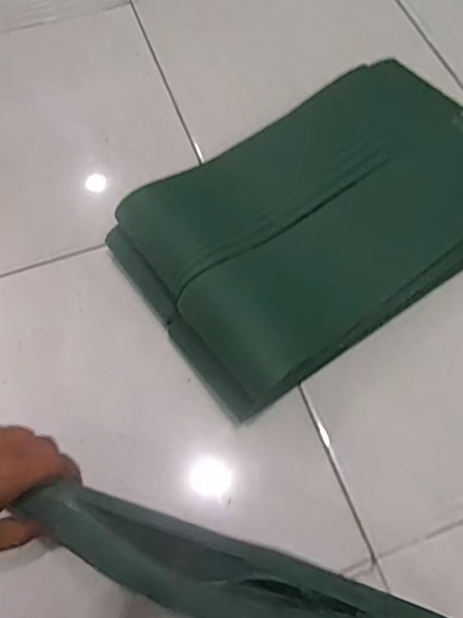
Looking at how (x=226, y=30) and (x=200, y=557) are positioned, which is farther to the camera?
(x=226, y=30)

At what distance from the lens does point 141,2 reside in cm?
80.5

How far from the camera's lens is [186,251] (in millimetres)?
577

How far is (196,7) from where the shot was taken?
0.807 metres

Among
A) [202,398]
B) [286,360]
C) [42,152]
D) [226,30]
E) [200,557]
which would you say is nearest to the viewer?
[200,557]

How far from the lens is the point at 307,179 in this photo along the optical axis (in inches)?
23.91

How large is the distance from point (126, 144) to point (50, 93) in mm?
131

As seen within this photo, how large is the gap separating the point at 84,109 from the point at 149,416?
41.6 cm

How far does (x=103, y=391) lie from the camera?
23.39 inches

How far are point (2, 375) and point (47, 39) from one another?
491mm

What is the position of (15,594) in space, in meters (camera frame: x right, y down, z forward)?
(-0.200, 0.258, 0.537)

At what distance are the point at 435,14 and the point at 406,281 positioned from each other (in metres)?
0.494

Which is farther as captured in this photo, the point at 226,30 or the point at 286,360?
the point at 226,30

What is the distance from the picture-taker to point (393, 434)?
62.0 centimetres

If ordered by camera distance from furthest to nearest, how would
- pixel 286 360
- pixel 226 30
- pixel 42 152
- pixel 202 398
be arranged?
1. pixel 226 30
2. pixel 42 152
3. pixel 202 398
4. pixel 286 360

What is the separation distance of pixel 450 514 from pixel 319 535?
0.135 meters

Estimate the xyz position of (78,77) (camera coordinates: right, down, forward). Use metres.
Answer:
(-0.216, -0.326, 0.736)

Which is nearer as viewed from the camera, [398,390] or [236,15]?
[398,390]

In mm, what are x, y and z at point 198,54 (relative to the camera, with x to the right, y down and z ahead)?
(-49, -375, 779)

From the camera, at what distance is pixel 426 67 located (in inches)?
30.31

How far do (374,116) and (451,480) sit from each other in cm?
39.6

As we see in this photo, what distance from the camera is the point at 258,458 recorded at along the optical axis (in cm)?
58.9

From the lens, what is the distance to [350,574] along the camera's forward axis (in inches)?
21.83
